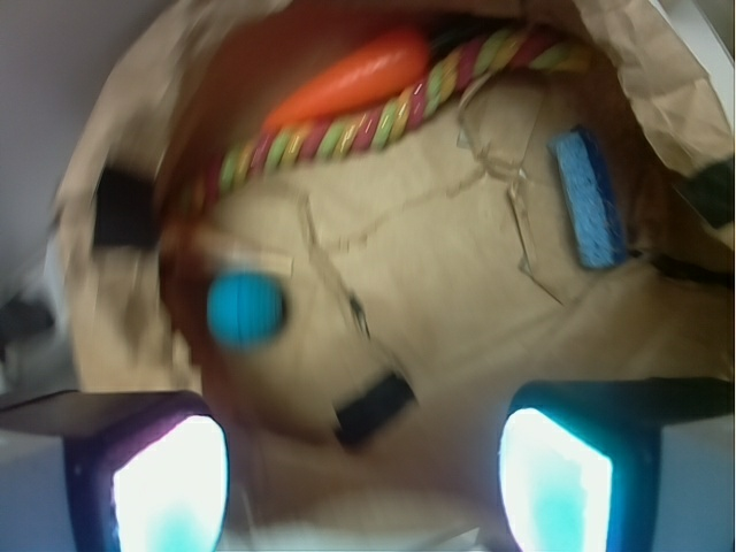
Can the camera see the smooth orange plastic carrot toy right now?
Yes

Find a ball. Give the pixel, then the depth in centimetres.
245,308, 19.0 cm

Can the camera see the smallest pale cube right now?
No

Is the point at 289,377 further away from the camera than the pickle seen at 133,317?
I can't spot any pickle.

